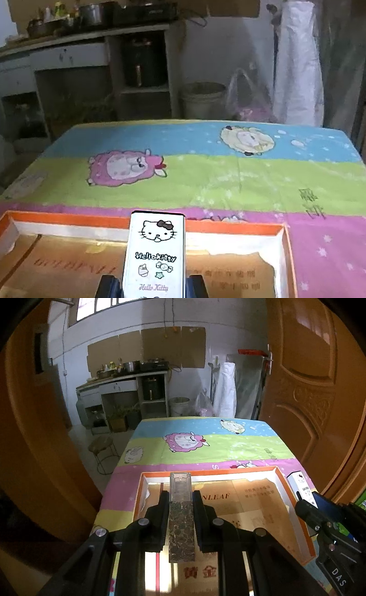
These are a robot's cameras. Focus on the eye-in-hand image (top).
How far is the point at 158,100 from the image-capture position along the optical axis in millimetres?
1798

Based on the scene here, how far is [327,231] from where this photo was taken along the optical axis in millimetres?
311

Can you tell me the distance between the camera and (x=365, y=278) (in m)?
0.25

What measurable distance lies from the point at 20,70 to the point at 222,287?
1.90 metres

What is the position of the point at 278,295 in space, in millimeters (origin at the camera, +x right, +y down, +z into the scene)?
(82, 117, 233)

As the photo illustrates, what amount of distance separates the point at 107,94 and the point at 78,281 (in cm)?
170.3

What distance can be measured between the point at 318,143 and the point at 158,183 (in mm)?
276

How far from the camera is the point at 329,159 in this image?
17.73 inches

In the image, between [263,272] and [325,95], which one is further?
[325,95]

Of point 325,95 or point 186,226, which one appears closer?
point 186,226

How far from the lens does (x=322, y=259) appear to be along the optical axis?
10.82 inches

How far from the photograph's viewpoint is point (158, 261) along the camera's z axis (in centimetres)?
11.8

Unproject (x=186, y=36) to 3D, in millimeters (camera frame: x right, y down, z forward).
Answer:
(36, -744, 2008)

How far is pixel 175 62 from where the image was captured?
1729mm

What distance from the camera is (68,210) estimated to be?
0.37m

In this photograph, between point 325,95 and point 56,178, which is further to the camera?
point 325,95

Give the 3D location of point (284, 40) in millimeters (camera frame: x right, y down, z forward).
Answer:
(459, -500, 1332)

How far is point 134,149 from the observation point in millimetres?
502

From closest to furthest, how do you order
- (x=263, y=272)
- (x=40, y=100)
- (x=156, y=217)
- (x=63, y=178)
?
(x=156, y=217), (x=263, y=272), (x=63, y=178), (x=40, y=100)

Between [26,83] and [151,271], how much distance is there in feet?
6.42

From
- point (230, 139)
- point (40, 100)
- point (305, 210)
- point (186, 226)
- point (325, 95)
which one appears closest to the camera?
point (186, 226)

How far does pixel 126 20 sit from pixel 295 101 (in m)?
0.94

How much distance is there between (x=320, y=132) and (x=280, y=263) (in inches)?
13.69
